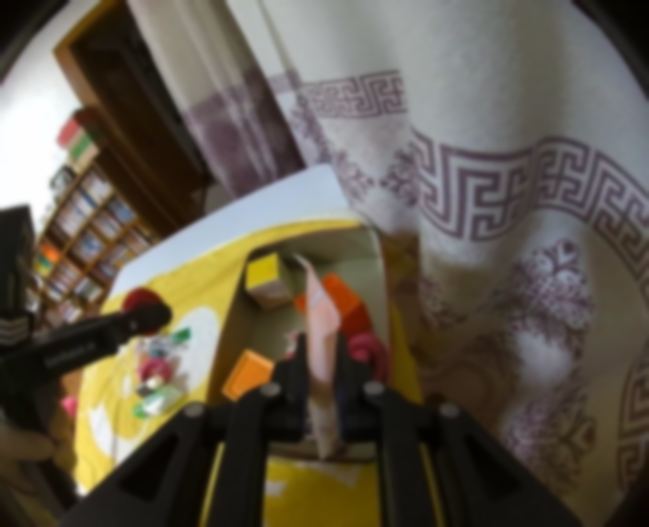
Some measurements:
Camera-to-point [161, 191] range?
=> 138.5 centimeters.
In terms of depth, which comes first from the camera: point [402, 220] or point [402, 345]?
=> Point [402, 345].
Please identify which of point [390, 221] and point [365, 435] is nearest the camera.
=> Point [365, 435].
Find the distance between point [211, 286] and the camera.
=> 40.9 centimeters.
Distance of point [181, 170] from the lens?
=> 201.0 centimeters.
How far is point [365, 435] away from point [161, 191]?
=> 183.0 centimeters.
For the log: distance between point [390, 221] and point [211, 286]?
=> 31.6 centimeters.
